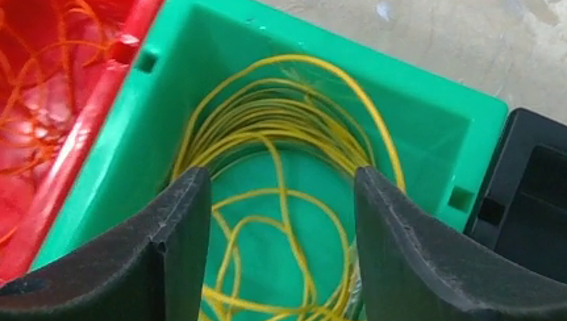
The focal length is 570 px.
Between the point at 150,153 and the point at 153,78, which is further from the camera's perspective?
the point at 150,153

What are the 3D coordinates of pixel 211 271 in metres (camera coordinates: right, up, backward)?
(-0.032, -0.049, -0.256)

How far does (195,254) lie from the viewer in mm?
127

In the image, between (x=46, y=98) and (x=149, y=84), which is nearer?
(x=149, y=84)

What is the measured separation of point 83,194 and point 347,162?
10.9cm

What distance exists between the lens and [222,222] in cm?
25.6

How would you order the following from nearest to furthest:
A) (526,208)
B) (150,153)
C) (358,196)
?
1. (358,196)
2. (150,153)
3. (526,208)

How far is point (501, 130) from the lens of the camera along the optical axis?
181 millimetres

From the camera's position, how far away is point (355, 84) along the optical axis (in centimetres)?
19.2

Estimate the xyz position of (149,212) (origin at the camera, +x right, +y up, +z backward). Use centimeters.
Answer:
(-2.6, -1.0, -11.0)

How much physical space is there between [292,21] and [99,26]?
11.7 centimetres

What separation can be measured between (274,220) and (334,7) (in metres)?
0.10

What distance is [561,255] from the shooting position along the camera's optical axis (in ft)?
0.81

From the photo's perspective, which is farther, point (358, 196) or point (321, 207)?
point (321, 207)

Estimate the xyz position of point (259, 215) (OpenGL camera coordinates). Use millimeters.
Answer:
(-10, -24, -258)

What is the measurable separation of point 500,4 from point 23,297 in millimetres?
255

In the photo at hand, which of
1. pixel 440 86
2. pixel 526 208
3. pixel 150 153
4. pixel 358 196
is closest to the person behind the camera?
pixel 358 196

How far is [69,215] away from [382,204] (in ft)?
0.38

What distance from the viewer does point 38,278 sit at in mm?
79

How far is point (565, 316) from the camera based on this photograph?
44 mm

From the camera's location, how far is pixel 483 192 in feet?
0.59

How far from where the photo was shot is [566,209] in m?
0.25

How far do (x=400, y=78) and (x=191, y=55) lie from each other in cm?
7.6
